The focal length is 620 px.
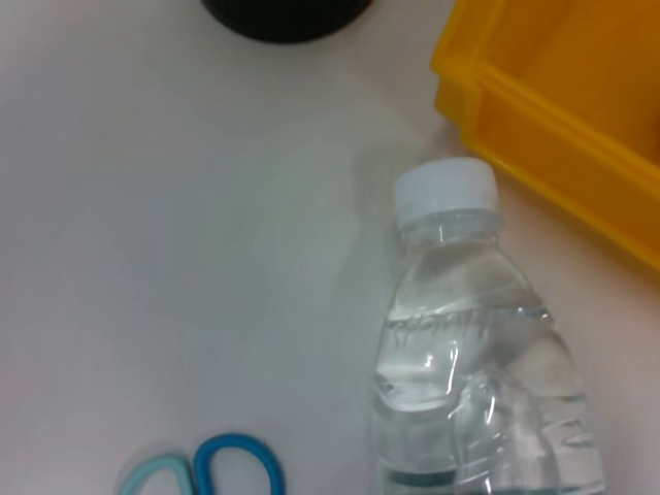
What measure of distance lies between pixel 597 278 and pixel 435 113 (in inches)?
3.29

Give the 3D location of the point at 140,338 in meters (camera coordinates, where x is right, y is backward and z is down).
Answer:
(-0.068, -0.217, 0.031)

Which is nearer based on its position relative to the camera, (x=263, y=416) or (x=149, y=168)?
(x=263, y=416)

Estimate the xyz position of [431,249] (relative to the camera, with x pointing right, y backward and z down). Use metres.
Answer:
(0.030, -0.195, 0.000)

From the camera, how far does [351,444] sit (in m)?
0.206

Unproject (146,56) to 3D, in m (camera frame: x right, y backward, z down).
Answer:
(-0.075, -0.249, -0.076)

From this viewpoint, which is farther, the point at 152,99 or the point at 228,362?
the point at 152,99

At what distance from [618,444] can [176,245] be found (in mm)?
163

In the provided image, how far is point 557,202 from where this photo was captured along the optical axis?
19.9cm

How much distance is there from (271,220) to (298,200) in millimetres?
12

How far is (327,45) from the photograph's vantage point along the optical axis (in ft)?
0.812

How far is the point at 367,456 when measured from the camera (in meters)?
0.205

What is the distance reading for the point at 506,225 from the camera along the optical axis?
0.225m

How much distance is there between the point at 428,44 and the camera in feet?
0.808

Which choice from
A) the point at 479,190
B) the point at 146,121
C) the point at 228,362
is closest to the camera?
the point at 479,190

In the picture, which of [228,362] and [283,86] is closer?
[228,362]

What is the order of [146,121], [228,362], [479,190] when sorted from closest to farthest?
[479,190], [228,362], [146,121]

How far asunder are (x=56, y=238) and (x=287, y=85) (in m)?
0.103

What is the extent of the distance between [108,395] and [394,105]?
146 millimetres

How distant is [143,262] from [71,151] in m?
0.054

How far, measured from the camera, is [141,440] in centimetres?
20.8

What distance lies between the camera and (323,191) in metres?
0.231

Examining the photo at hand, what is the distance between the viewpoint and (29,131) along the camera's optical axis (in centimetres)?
24.1
